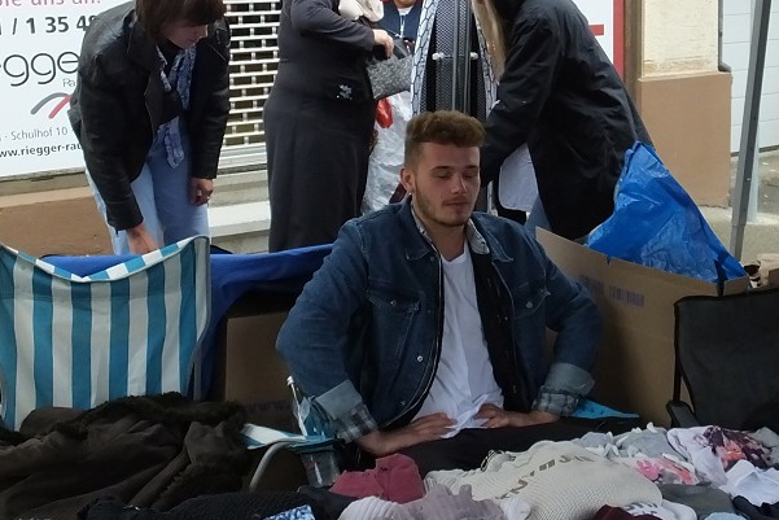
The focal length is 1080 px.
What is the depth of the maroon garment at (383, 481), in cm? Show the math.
Endpoints: (332, 492), (417, 466)
Real size: about 19.0 cm
Size in pixels = sqrt((417 - 332)^2 + (492 - 466)^2) = 89 px
Distance = focal length * real size / size in pixels = 1080 * 19.0 / 89 = 230.6 cm
